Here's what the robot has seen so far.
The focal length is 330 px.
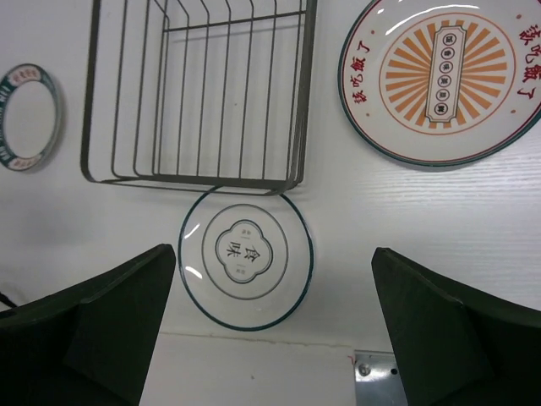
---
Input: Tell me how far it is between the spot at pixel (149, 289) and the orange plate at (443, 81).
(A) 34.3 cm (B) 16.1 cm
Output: A
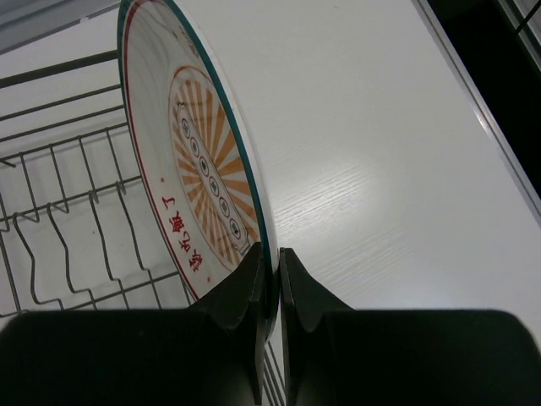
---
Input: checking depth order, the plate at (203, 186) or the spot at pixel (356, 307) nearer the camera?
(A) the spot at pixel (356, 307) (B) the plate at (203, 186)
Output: B
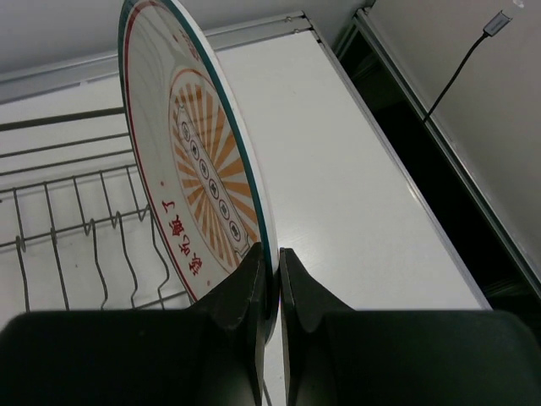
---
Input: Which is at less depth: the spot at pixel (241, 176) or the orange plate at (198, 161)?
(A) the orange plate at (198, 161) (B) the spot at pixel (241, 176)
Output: B
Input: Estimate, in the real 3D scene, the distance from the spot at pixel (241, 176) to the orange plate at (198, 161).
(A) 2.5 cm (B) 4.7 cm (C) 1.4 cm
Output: B
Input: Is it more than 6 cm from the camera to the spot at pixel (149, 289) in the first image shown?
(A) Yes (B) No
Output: A
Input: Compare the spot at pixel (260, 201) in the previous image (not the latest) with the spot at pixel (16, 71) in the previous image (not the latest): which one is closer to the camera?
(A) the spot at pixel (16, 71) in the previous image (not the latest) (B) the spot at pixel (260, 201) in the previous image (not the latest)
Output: B
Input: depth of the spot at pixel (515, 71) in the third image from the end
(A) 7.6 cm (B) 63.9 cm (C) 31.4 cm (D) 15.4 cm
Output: C
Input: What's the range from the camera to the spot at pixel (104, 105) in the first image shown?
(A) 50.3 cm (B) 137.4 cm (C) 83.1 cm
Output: A
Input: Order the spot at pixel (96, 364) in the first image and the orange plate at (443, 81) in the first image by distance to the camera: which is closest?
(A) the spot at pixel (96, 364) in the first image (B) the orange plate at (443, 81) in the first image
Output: A
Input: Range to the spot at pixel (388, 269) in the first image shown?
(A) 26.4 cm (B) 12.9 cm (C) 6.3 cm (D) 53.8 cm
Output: B
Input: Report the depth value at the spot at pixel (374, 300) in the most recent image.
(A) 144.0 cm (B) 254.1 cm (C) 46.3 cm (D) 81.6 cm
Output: C
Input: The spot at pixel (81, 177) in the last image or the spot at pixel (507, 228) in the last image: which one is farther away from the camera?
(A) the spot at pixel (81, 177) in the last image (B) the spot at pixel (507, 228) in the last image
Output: B
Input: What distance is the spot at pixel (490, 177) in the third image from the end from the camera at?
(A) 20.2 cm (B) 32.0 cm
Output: B
